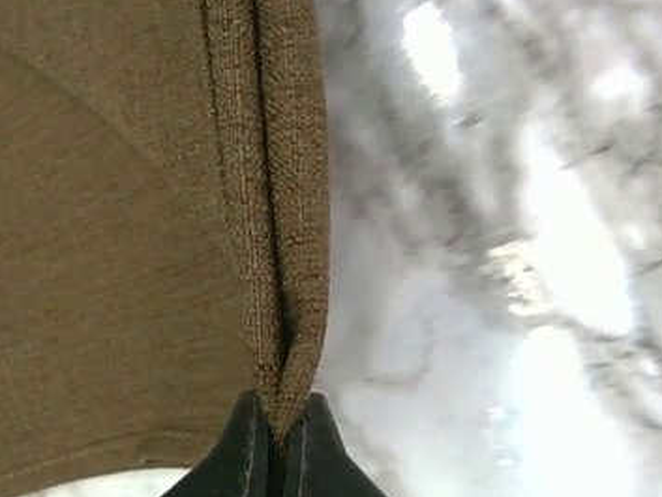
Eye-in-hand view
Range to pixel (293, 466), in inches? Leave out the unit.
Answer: 4.0
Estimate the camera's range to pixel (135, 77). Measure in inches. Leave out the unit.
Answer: 8.8
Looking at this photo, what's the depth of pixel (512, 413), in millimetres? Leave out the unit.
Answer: 243
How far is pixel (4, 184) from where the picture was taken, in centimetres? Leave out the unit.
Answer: 24.4
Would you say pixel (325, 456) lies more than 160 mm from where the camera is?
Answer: No.
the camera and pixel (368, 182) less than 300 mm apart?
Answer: Yes.
